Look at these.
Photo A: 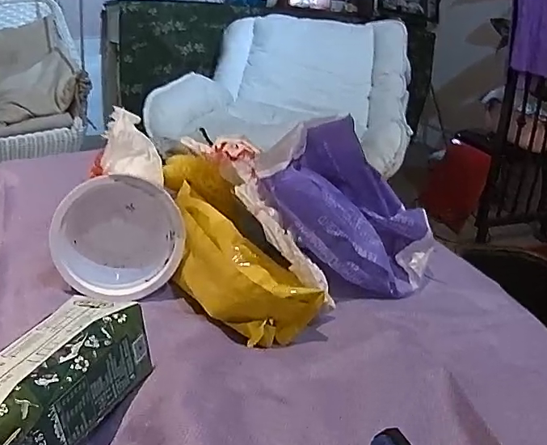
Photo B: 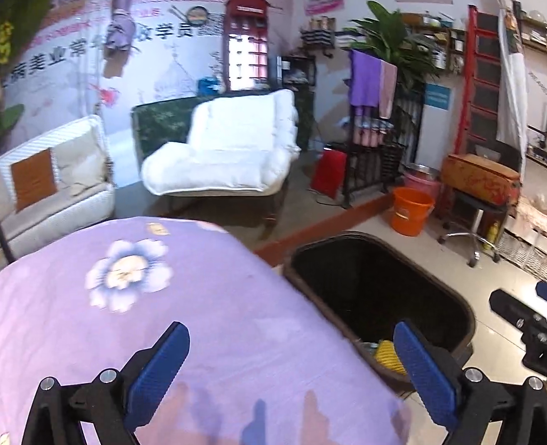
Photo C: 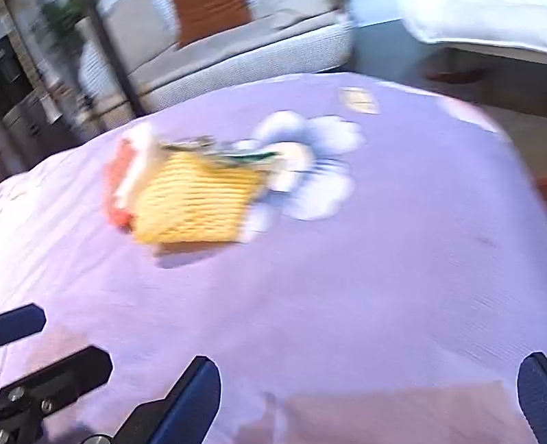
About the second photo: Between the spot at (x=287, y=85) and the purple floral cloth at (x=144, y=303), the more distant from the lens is the spot at (x=287, y=85).
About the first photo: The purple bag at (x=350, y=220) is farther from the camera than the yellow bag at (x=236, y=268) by 5.5 cm.
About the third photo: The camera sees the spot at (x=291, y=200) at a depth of 29.1 cm.
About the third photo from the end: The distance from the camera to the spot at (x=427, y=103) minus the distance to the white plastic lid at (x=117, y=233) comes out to 270.3 cm.
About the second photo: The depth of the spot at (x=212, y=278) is 30.4 cm.
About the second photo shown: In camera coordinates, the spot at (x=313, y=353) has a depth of 20.6 cm.
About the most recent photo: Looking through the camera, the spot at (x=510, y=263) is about 19.0 cm away.
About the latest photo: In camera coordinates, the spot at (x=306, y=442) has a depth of 16.6 cm.
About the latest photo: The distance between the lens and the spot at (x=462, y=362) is 16.4 cm.
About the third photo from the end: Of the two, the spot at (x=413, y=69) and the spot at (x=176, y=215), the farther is the spot at (x=413, y=69).
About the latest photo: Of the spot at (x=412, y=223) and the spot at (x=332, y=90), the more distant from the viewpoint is the spot at (x=332, y=90).
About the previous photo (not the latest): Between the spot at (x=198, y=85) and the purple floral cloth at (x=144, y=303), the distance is 262.0 cm.
